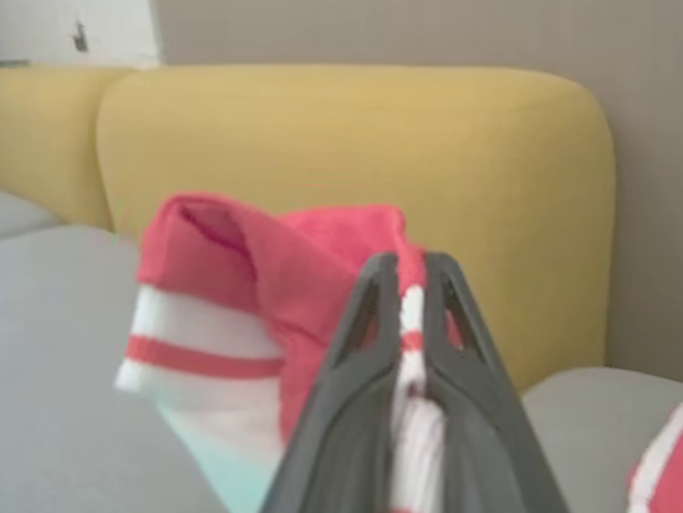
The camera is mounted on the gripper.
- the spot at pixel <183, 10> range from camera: 1.60 meters
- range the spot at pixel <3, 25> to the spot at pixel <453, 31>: 2.31 meters
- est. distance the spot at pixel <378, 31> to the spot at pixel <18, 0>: 1.88 meters
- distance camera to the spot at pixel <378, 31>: 1.14 meters
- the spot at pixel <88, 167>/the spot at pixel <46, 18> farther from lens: the spot at pixel <46, 18>
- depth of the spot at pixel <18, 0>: 2.38 meters
